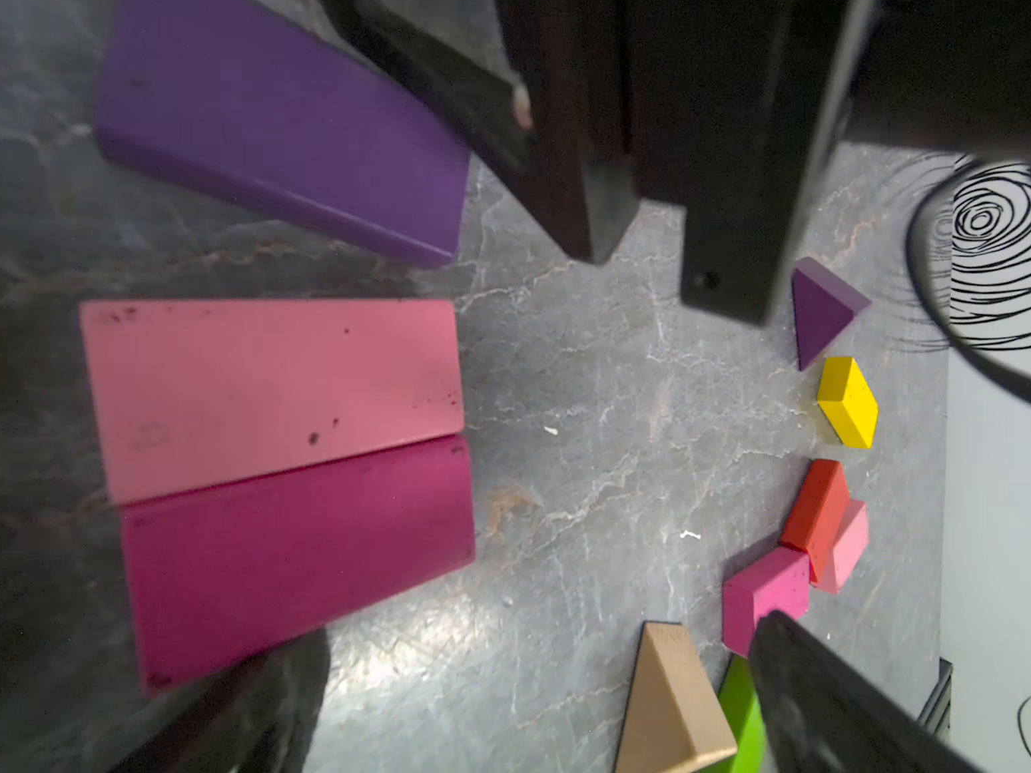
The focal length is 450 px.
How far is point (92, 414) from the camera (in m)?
0.074
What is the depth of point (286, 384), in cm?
7.9
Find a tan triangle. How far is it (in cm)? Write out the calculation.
Location: (675, 738)
Edge pixels: (629, 695), (723, 714)
Apparent size = √((723 − 629)² + (714 − 695)²) = 96 px
True size ≈ 3.4 cm
Distance from the camera = focal length × true size ÷ apparent size = 450 × 3.4 ÷ 96 = 15.9 cm
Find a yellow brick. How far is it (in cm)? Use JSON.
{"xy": [844, 397], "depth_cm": 26.3}
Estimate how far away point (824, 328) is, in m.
0.241
